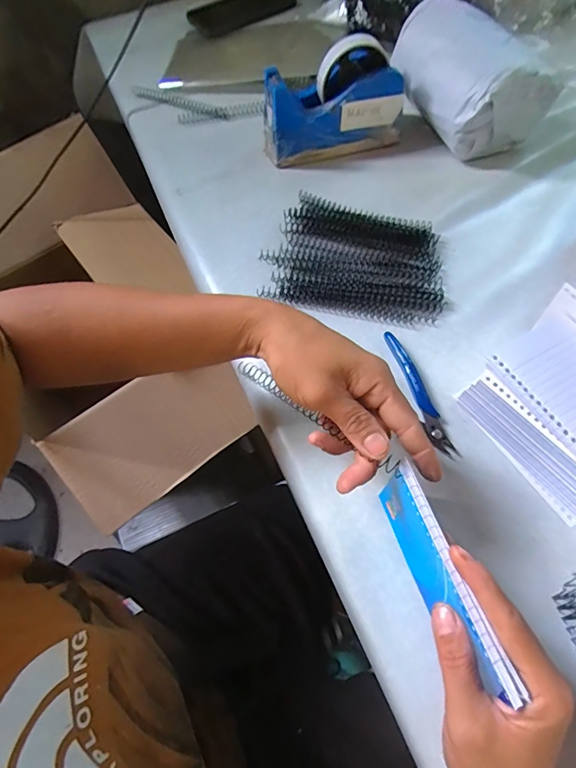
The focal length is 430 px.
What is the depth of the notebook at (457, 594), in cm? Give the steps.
Opposite edges: (393, 466), (520, 710)
True size ≈ 17.4 cm
Size in the image = √((520 - 393)² + (710 - 466)²) = 275 px
Depth = focal length × true size / size in the image = 430 × 17.4 / 275 = 27.2 cm
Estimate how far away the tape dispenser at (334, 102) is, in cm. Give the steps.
Opposite edges: (264, 98), (404, 98)
True size ≈ 16.1 cm
Size in the image = 404 - 264 = 140 px
Depth = focal length × true size / size in the image = 430 × 16.1 / 140 = 49.5 cm
